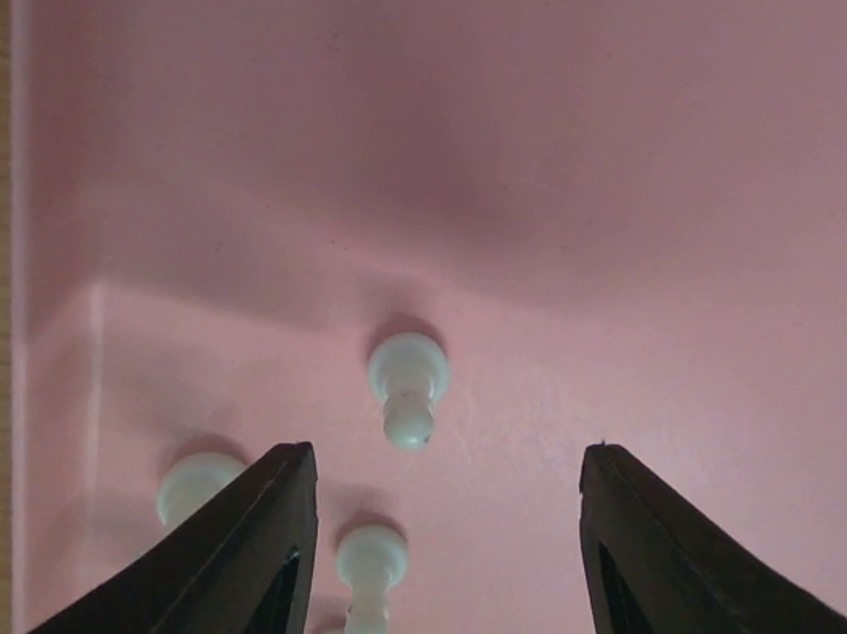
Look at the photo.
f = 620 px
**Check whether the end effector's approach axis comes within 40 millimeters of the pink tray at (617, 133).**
no

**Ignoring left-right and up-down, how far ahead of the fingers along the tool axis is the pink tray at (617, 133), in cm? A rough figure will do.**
about 4 centimeters

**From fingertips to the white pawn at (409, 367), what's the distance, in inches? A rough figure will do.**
about 1 inch

